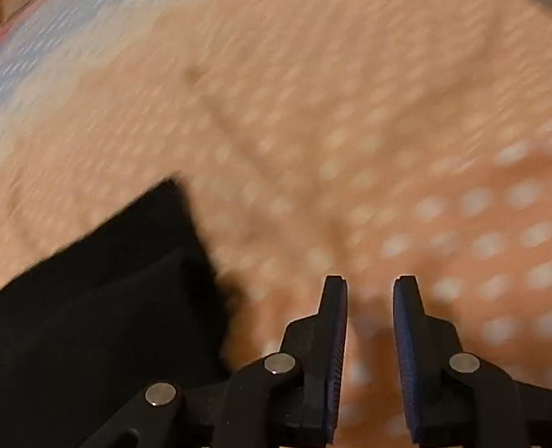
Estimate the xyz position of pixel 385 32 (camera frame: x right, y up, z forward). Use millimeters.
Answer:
(71, 131, 236)

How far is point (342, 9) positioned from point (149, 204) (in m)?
0.203

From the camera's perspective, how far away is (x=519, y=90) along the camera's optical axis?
0.575 ft

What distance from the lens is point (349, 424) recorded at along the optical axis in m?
0.132

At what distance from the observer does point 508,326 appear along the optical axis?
119mm

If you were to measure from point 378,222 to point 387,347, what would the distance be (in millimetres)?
57

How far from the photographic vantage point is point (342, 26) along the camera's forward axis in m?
0.254

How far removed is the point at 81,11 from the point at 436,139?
2.289 feet

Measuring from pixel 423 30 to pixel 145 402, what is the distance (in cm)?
25.7

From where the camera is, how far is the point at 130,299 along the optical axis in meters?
0.180

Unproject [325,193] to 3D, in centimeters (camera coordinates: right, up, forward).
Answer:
(2.4, 1.5, 18.6)

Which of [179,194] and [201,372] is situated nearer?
[201,372]

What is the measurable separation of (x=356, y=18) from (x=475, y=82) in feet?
0.368

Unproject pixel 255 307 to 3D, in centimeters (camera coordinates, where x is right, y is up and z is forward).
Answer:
(-1.0, -3.7, 17.4)

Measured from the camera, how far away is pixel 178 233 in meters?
0.210

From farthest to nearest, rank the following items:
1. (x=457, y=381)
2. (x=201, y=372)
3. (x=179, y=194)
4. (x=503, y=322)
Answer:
(x=179, y=194)
(x=201, y=372)
(x=503, y=322)
(x=457, y=381)

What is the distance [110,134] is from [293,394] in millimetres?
275

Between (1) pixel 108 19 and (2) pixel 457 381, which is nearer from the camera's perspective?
(2) pixel 457 381

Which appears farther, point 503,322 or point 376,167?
point 376,167

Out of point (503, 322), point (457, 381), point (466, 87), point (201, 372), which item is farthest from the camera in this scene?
point (466, 87)

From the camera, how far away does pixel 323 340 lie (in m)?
0.093

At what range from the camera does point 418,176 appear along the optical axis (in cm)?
17.4

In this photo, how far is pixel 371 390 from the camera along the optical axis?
134mm
